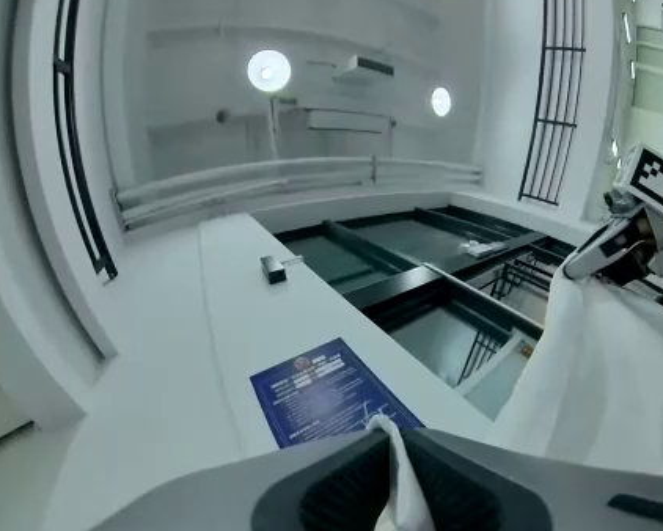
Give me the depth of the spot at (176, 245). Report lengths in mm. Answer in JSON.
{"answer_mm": 1947}
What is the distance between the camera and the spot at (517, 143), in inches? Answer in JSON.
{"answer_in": 142.8}
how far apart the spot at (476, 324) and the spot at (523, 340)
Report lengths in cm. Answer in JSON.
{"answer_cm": 33.0}
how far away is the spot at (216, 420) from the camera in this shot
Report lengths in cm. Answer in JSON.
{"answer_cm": 52.2}
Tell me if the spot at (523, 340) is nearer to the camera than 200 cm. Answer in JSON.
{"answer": true}
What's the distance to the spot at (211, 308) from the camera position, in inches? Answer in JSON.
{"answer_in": 39.4}
